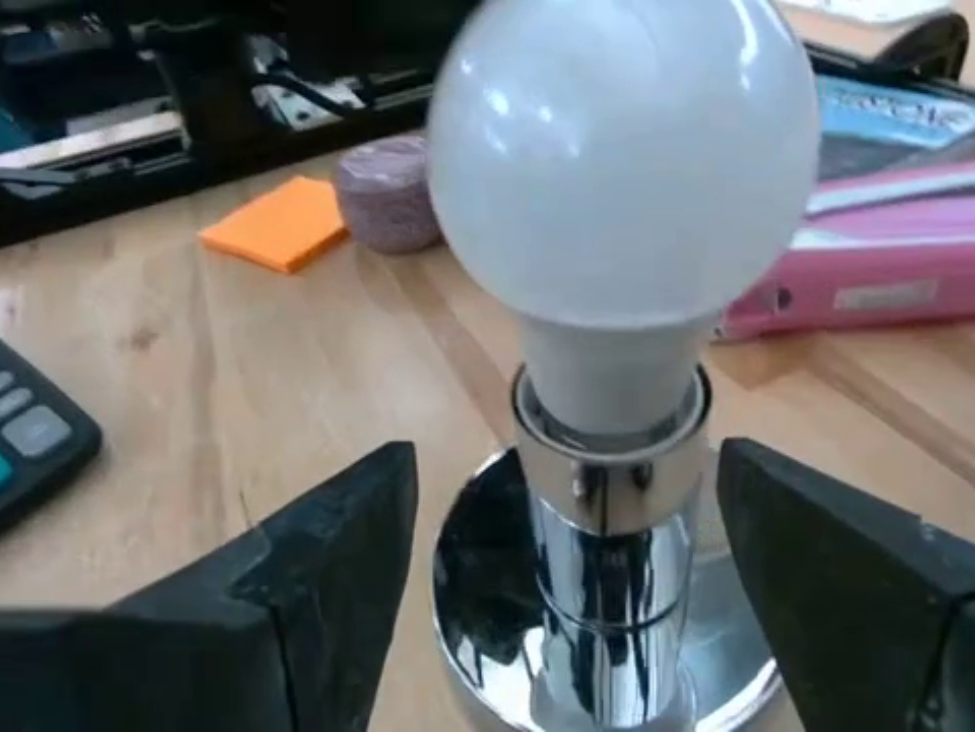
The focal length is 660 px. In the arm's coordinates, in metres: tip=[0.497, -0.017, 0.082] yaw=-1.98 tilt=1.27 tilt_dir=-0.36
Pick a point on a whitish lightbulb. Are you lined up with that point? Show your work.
Whitish lightbulb: pixel (620, 161)
Going straight down, the gripper lands at: (577, 473)
Gap right in the picture ~ 0.008 m
Gap up in the picture ~ -0.009 m (measured parallel to the ground, though from here the point appears above the landing spot)
Picture right, in the arm's axes = (cos(yaw), sin(yaw)) = (cos(-1.98), sin(-1.98)) = (-0.398, -0.917)
Picture up, in the arm's axes = (-sin(yaw), cos(yaw)) = (0.917, -0.398)
Move = gap right * picture right + gap up * picture up = 0.008 * (-0.398, -0.917) + (-0.009) * (0.917, -0.398) = (-0.011, -0.004) m
New position = tip + move = (0.497, -0.017) + (-0.011, -0.004) = (0.486, -0.021) m
Length of the move = sqrt((-0.011)**2 + (-0.004)**2) = 0.012 m
Lined up (within 0.02 m)? 0.012 < 0.02, so yes
